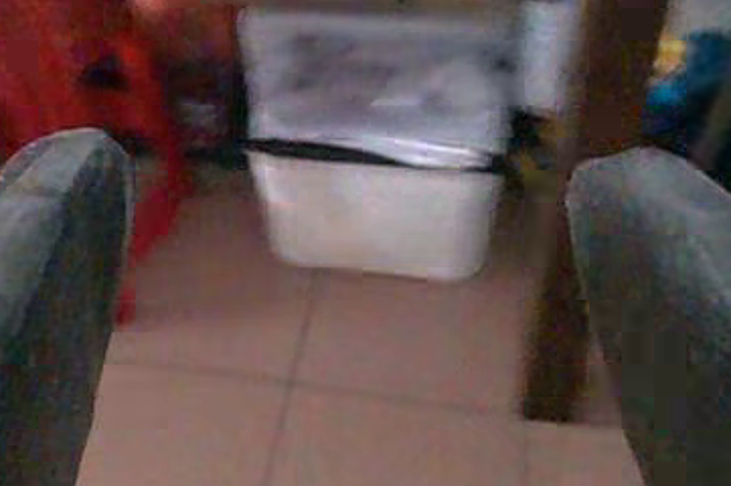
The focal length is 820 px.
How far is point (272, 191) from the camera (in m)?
1.051
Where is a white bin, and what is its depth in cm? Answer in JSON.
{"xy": [327, 199], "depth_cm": 103.6}
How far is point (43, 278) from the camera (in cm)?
7.0
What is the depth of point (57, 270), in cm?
7.3
